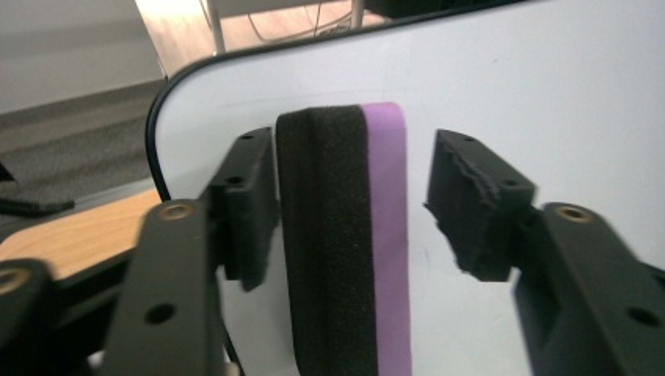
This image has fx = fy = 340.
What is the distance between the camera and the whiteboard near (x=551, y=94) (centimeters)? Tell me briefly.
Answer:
Somewhere near 19.0 centimeters.
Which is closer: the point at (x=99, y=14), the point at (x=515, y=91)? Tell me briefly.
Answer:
The closer one is the point at (x=515, y=91).
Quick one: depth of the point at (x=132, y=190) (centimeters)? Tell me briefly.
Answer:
It's about 116.2 centimeters away.
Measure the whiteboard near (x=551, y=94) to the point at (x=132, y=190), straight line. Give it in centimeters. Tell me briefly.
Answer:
The distance is about 126.6 centimeters.
